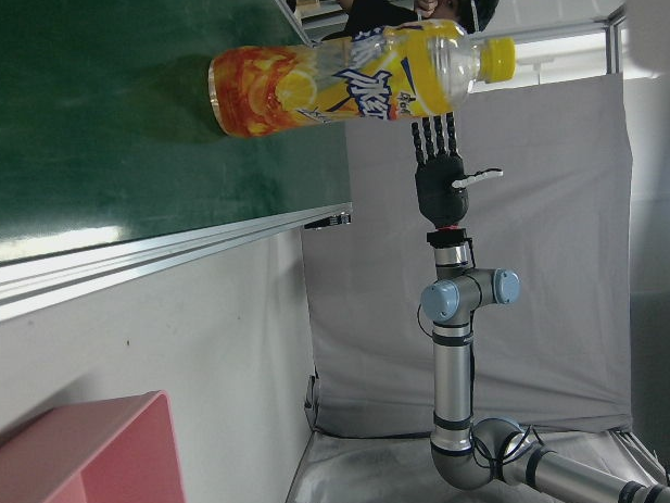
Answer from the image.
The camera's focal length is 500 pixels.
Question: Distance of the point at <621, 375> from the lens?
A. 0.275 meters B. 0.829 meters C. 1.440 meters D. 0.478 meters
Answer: C. 1.440 meters

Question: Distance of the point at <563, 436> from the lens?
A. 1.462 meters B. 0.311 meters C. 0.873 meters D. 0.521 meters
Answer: A. 1.462 meters

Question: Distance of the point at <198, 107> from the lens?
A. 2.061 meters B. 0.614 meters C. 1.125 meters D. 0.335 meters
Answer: D. 0.335 meters

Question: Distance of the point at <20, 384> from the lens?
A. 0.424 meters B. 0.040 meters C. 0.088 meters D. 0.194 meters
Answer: A. 0.424 meters

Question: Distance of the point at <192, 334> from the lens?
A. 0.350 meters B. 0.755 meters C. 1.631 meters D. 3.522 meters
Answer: B. 0.755 meters

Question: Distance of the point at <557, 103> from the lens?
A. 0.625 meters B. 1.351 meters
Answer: B. 1.351 meters

